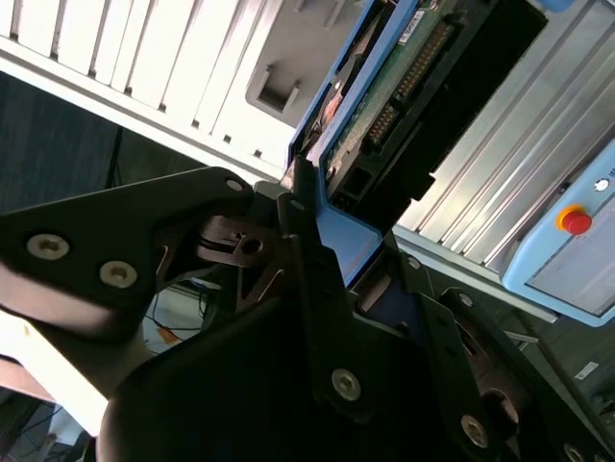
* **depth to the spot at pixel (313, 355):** 0.071 m.
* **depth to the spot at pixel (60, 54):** 0.403 m.
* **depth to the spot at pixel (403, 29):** 0.138 m.
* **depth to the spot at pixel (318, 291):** 0.087 m.
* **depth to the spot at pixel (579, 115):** 0.445 m.
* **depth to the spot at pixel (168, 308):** 1.450 m.
